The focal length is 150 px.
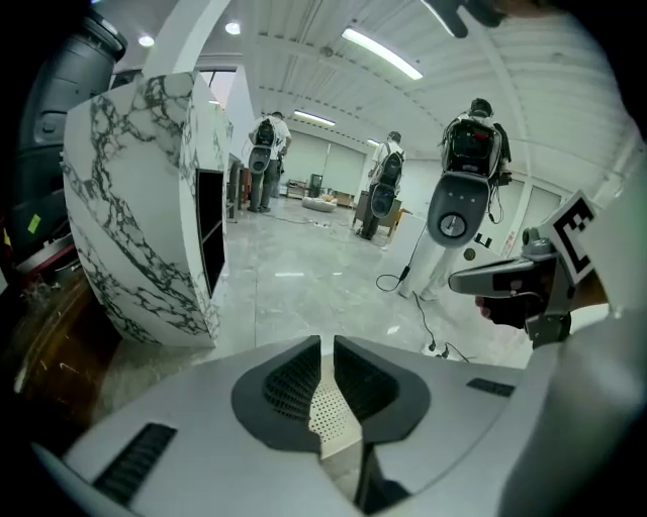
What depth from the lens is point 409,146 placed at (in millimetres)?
4107

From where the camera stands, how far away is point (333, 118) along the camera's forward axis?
3.70m

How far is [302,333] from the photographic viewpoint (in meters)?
0.64

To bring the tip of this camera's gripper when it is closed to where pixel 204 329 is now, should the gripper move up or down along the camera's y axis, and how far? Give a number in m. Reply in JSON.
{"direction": "down", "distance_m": 0.184}

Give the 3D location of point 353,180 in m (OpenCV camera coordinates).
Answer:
(1.038, -3.078, 5.457)

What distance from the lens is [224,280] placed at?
70.8 centimetres

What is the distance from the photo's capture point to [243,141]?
412.2 centimetres

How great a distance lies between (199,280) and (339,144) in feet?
20.21

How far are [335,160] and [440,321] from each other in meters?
5.84

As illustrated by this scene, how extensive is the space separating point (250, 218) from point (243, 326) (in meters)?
1.89

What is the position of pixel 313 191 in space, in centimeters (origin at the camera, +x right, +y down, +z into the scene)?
(-46.6, -259.1, 546.3)

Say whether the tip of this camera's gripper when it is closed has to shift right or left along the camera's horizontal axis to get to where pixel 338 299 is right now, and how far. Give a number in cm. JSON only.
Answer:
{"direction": "right", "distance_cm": 6.5}

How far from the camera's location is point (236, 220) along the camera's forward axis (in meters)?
1.83

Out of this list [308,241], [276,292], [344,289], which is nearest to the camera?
[276,292]

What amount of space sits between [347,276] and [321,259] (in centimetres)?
30.5

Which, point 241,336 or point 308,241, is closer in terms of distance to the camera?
point 241,336

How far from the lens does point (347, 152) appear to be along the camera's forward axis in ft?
16.13

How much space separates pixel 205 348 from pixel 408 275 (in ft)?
4.16

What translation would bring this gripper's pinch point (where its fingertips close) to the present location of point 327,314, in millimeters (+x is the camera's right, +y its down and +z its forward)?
(-4, 236, 674)

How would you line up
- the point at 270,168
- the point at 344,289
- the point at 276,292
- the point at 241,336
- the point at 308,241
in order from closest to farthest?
the point at 241,336 < the point at 276,292 < the point at 344,289 < the point at 308,241 < the point at 270,168

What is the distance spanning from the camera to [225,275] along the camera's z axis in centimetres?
73.8

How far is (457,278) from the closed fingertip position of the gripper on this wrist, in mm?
171

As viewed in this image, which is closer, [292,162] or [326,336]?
[326,336]

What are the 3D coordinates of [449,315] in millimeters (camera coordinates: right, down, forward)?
(970, 440, 979)

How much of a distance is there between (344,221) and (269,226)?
1.91 m

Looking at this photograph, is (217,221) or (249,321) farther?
(249,321)

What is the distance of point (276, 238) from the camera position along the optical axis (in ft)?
5.16
